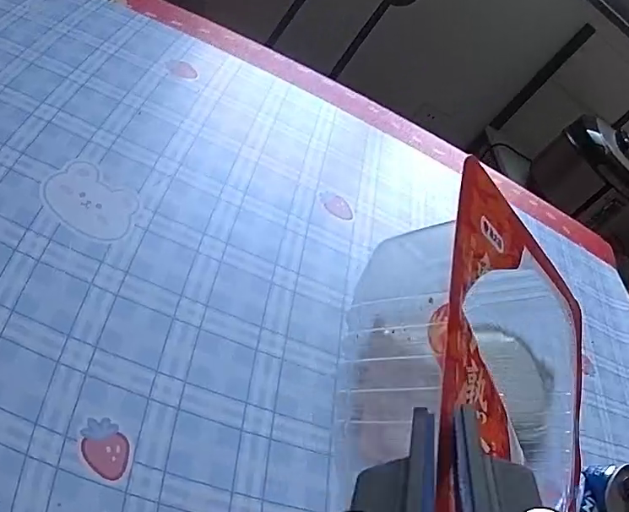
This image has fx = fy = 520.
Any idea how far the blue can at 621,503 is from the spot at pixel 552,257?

29.3 centimeters

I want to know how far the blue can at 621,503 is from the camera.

30.8 centimeters

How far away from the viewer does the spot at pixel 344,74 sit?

137.4 centimeters

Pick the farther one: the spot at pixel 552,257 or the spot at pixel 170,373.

The spot at pixel 552,257

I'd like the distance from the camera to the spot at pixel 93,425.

23.0 centimeters

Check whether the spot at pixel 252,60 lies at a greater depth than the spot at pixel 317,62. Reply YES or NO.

NO

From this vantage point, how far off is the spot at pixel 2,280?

24.9 centimeters

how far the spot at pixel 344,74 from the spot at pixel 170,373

124.8 centimeters

